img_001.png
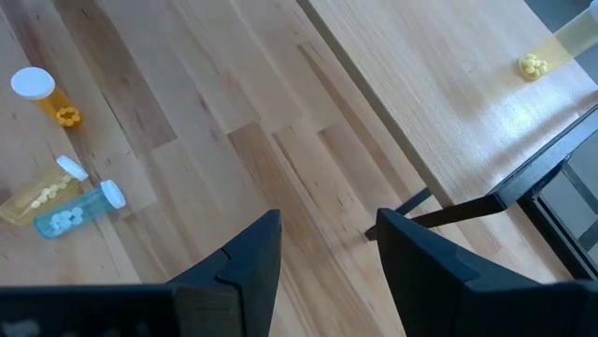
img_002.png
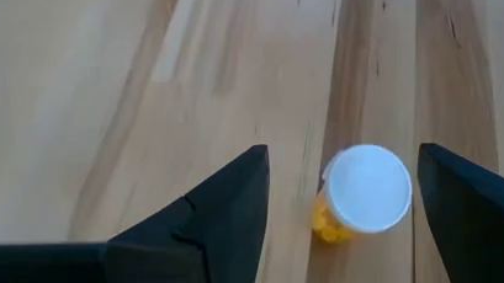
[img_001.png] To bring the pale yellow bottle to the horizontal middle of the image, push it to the right.
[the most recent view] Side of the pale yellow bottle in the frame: right.
